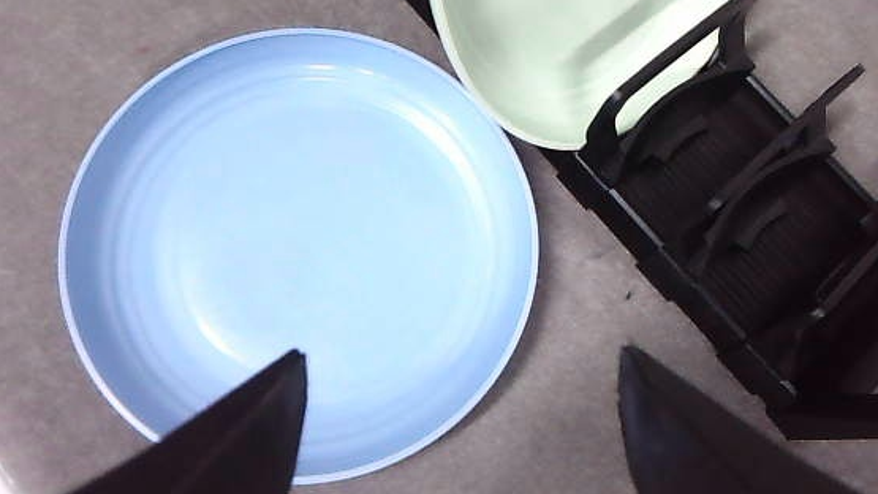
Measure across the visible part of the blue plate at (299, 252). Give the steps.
Physical span ~ 19.5 cm
Opposite edges: (73, 181), (527, 319)
Span in the image = sqrt((527 - 73)**2 + (319 - 181)**2) = 475 px
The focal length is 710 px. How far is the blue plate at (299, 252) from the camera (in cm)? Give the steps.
Depth = focal length * physical span / span in the image = 710 * 19.5 / 475 = 29.1 cm
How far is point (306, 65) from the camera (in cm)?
34.0
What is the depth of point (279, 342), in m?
0.311
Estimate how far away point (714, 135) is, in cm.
36.8
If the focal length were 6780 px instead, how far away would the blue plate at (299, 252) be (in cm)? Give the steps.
Depth = focal length * physical span / span in the image = 6780 * 19.5 / 475 = 278.3 cm
